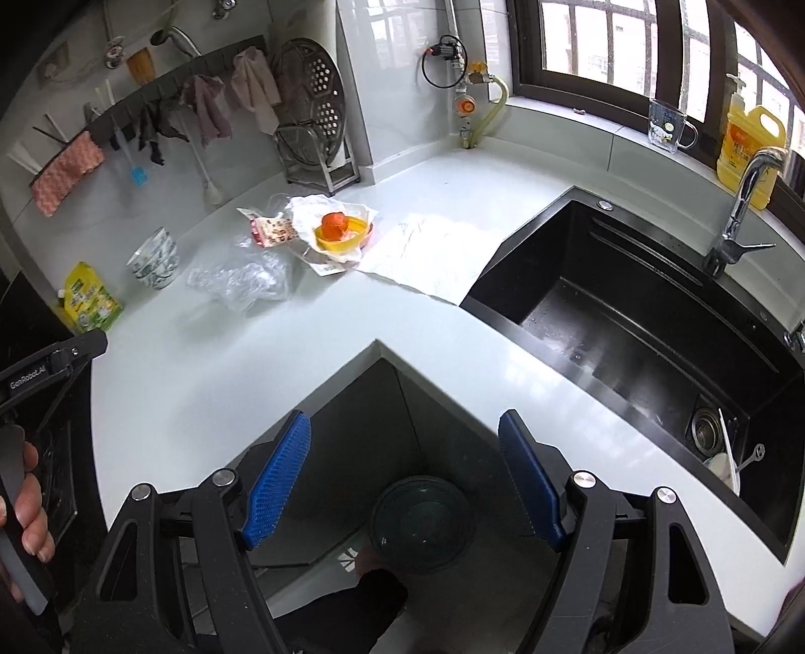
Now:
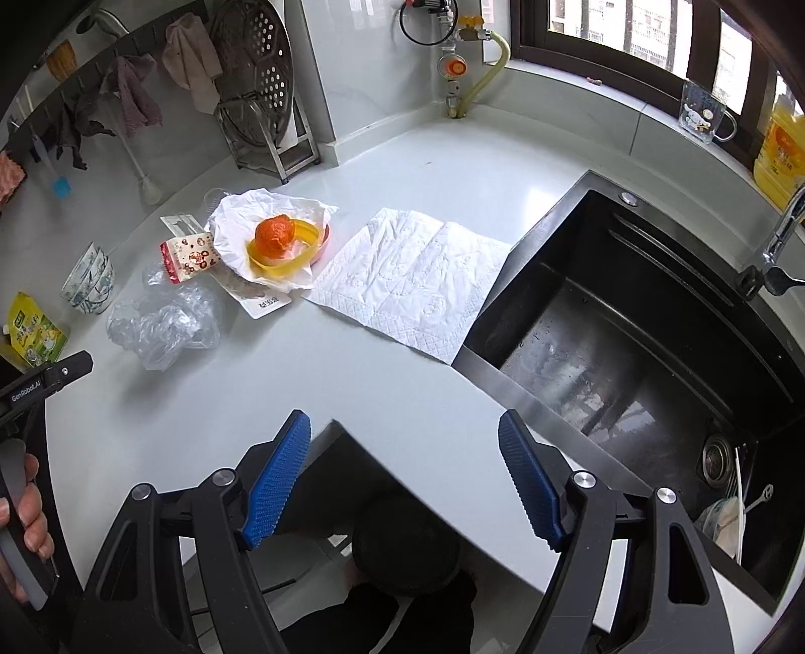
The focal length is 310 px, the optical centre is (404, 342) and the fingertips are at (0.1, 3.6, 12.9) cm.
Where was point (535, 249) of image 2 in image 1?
[522, 239]
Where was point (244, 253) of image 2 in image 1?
[312, 234]
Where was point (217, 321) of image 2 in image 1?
[287, 280]
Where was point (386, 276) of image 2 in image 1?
[414, 255]
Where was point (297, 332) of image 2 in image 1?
[349, 289]
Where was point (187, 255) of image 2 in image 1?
[270, 230]
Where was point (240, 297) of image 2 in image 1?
[310, 262]
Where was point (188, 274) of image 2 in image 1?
[271, 243]
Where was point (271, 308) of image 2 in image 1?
[332, 271]
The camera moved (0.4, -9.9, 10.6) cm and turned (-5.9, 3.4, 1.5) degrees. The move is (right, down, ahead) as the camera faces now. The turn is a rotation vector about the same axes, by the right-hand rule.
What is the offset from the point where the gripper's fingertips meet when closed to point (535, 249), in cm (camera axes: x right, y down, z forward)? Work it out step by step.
Same point in image 1: (522, 239)
Lens distortion: too large to triangulate
Depth by eye ~ 30.6 cm
Right of the camera ~ 14.3 cm
Down from the camera ~ -10.1 cm
Offset = (right, down, depth) - fingertips = (14.3, -10.1, 30.6) - (0.1, 3.6, 12.9) = (14.2, -13.7, 17.7) cm
Is that point where the fingertips would close? no
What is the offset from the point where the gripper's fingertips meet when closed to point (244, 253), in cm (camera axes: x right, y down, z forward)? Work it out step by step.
Same point in image 1: (312, 234)
Lens distortion: large, but it has little effect on this depth
Without the rotation = (312, 234) rotated by (5.9, -3.4, -1.5) degrees = (284, 197)
Shift in y = 197 - 253 = -56 px
Pixels from centre = 197 - 342 = -145 px
Depth = (focal length * move down - pixels from centre * move ahead) / shift = (310 * (-9.9) - (-145) * 10.6) / (-56) = (-3069 - (-1537)) / (-56) = -1532 / (-56) = 27.4 cm
Right of the camera ~ -16.2 cm
Down from the camera ~ -8.9 cm
Offset = (right, down, depth) - fingertips = (-16.2, -8.9, 27.4) - (0.1, 3.6, 12.9) = (-16.3, -12.5, 14.5) cm
Is that point where the fingertips would close? no
